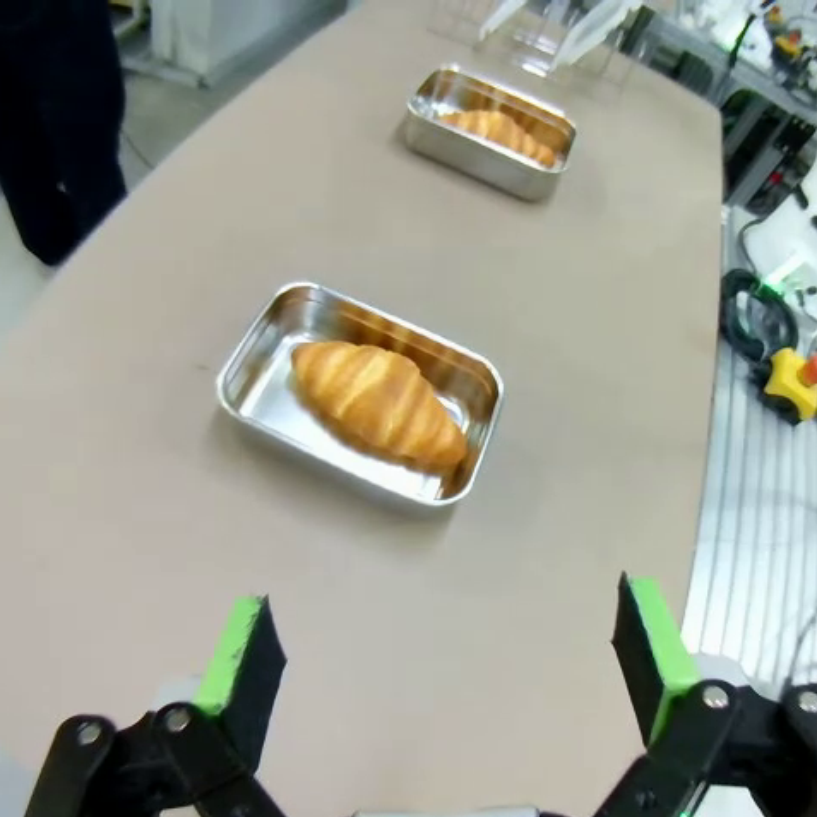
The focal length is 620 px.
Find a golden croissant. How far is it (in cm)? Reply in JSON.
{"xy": [374, 398], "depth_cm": 43.7}
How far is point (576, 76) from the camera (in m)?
0.826
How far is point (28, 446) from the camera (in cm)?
39.0
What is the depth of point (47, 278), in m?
1.448
